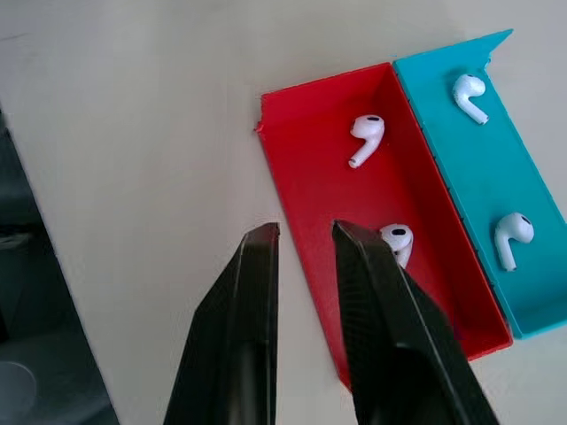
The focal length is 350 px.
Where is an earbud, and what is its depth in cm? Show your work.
Position in the image: (515, 226)
Endpoints: (499, 258), (523, 216)
Size in the image = sqrt((523 - 499)^2 + (258 - 216)^2) = 48 px
True size ≈ 3.3 cm
Depth = focal length * true size / size in the image = 350 * 3.3 / 48 = 24.1 cm
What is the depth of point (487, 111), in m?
0.267
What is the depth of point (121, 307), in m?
0.216
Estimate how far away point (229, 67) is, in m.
0.264
